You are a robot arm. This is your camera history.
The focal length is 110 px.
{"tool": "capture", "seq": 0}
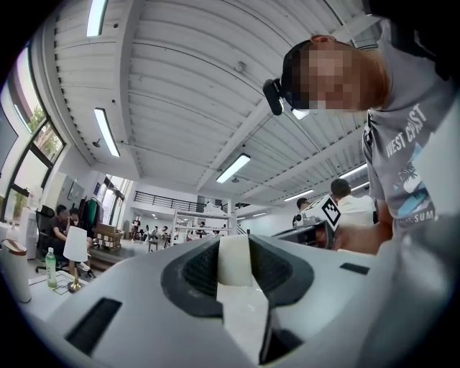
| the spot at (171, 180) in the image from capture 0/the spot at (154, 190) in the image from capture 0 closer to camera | The spot at (171, 180) in the image from capture 0 |
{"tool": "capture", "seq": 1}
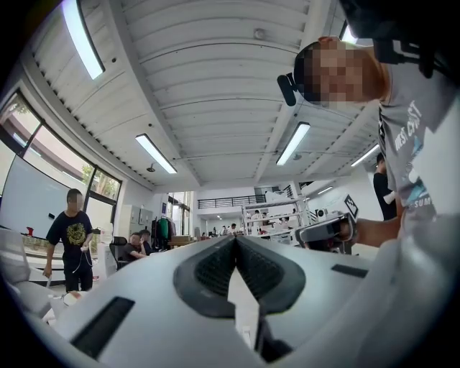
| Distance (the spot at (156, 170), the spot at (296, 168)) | 4.5 meters |
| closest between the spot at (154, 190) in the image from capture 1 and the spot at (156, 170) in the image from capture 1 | The spot at (156, 170) in the image from capture 1 |
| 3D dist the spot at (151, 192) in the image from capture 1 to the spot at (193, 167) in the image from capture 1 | 2.2 meters |
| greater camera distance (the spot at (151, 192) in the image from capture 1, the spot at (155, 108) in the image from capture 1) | The spot at (151, 192) in the image from capture 1 |
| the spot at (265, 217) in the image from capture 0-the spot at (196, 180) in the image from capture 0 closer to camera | The spot at (196, 180) in the image from capture 0 |
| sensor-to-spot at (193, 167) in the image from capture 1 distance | 2.9 meters |
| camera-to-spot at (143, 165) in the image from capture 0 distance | 2.6 meters |
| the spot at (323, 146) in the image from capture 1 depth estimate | 2.3 meters |
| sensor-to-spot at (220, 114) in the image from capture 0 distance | 1.5 meters |
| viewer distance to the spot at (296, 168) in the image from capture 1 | 3.4 meters |
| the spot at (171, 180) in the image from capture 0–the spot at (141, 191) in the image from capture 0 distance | 4.2 meters |
